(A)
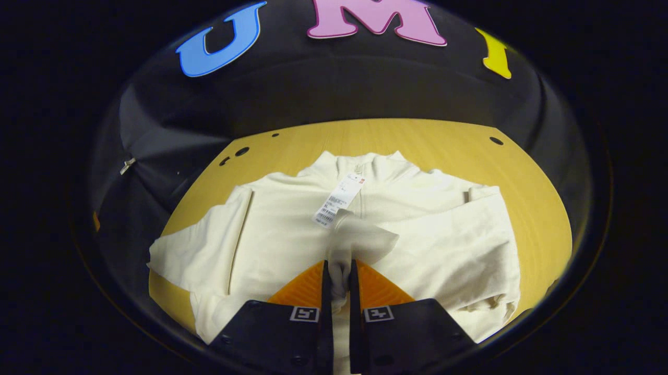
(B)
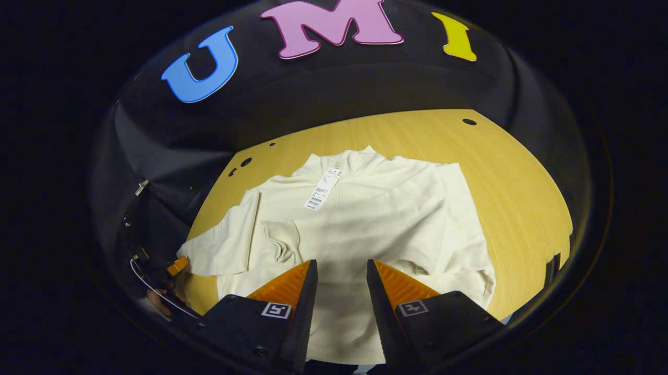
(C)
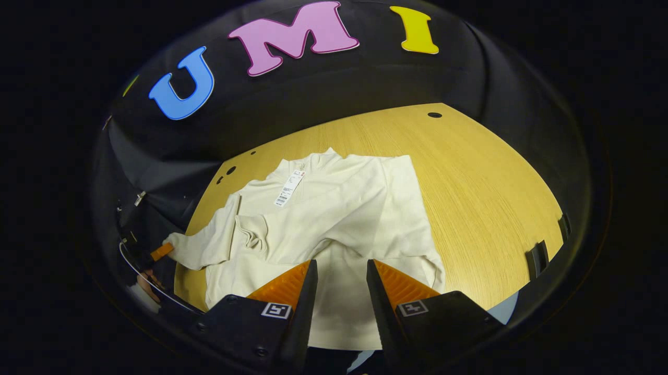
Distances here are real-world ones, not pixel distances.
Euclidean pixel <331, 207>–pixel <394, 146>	264 millimeters
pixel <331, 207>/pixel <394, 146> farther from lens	pixel <394, 146>
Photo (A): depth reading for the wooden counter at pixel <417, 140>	381 millimeters
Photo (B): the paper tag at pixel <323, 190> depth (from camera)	354 millimeters
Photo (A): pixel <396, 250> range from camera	182 millimeters
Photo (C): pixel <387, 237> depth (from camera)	251 millimeters
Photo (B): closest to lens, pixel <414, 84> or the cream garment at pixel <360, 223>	the cream garment at pixel <360, 223>
